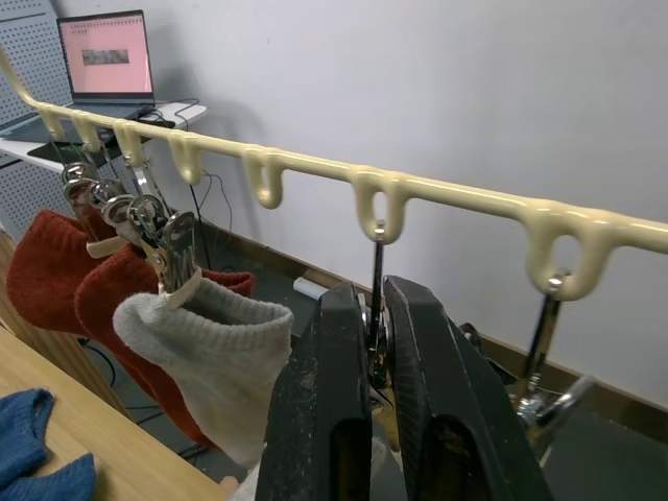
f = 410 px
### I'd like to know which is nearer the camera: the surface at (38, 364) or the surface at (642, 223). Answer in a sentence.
The surface at (642, 223) is the nearer one.

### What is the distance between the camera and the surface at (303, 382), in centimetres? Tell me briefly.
About 6.6 cm from the camera.

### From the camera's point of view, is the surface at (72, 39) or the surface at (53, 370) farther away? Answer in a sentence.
The surface at (72, 39) is farther.

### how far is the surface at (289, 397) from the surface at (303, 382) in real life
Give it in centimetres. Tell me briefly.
Straight line: 0.3 cm.

